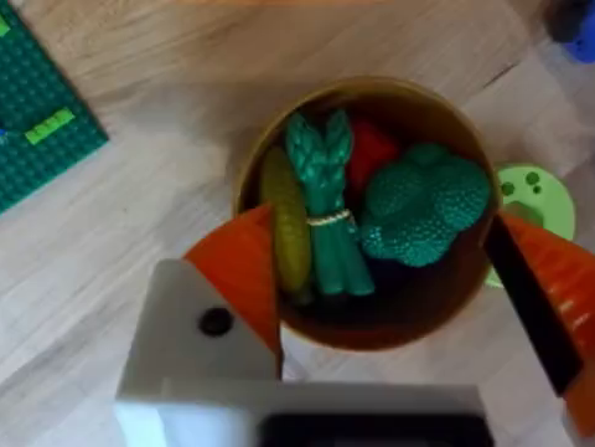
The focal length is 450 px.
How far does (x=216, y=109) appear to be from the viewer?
318 millimetres

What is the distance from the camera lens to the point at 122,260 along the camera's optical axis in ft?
1.014

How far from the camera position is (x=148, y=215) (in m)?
0.311

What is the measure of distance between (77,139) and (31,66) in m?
0.057

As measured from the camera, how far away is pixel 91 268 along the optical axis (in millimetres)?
307

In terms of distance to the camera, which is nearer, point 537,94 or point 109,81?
point 109,81

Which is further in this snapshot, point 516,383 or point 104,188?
point 516,383

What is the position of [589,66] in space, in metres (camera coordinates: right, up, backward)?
(0.221, 0.119, -0.357)

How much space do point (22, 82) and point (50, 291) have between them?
0.468 ft

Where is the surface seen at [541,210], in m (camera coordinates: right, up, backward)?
(0.176, 0.009, -0.337)

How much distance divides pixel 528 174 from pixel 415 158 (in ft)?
0.460

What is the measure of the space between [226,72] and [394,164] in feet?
0.479

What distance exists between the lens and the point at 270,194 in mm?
257

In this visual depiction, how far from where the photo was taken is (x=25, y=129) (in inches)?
11.65

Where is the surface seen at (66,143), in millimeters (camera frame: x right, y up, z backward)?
(-158, 55, -301)

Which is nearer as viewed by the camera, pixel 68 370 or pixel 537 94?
pixel 68 370

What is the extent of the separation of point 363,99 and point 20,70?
0.229 metres

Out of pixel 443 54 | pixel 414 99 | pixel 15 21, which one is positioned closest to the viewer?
pixel 414 99

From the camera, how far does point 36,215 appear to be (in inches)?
11.89

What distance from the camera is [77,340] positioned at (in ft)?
1.005

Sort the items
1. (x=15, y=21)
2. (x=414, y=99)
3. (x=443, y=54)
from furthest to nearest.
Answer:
1. (x=443, y=54)
2. (x=15, y=21)
3. (x=414, y=99)

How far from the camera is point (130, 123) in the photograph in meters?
0.309

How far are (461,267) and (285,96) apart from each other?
166mm
